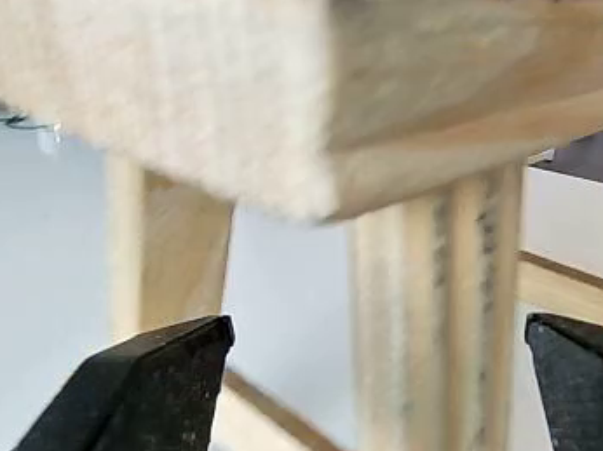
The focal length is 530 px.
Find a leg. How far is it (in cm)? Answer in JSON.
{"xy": [438, 253], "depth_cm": 8.6}
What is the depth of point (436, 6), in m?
0.062
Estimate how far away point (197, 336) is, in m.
0.089
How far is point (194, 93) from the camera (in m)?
0.071
